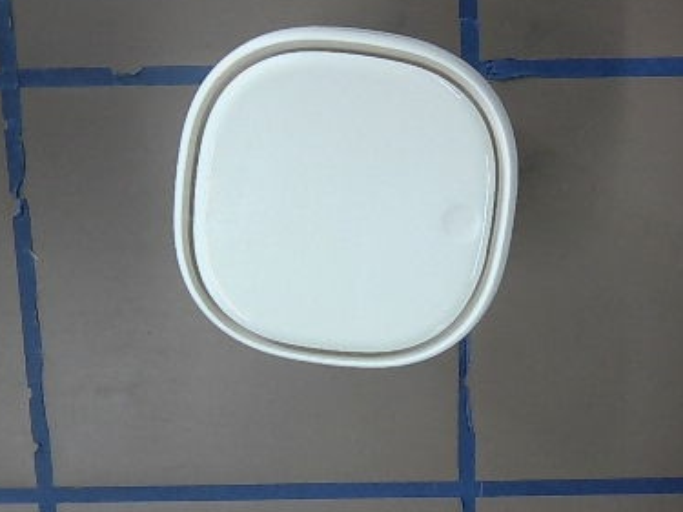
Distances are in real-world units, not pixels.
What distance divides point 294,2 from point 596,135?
0.572ft

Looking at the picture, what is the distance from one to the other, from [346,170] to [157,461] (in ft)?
0.856

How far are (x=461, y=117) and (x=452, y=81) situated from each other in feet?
0.046

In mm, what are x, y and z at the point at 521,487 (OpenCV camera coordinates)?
(105, 134, 485)

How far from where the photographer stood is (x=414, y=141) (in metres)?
0.312

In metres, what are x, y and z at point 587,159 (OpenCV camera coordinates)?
(0.132, -0.052, 0.442)

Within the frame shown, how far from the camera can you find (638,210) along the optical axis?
44.6 cm

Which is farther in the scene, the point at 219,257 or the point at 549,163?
the point at 549,163

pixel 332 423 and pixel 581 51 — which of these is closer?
pixel 581 51

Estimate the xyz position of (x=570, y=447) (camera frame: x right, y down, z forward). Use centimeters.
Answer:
(13.2, 11.0, 47.8)

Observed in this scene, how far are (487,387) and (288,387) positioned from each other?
0.112 m

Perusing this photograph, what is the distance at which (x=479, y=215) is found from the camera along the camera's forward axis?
0.315 metres

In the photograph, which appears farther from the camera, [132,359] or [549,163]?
[132,359]

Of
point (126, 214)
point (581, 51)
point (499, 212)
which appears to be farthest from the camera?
point (126, 214)

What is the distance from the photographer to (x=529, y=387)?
0.472 metres

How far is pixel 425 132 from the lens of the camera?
1.019ft

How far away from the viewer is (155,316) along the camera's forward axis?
48.1 centimetres

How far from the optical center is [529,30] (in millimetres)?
430

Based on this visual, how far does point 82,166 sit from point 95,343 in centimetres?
9.9

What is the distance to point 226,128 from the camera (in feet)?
1.037

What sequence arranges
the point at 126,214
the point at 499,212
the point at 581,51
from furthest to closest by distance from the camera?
the point at 126,214 → the point at 581,51 → the point at 499,212

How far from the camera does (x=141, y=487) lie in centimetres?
50.5

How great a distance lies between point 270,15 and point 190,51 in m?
0.046
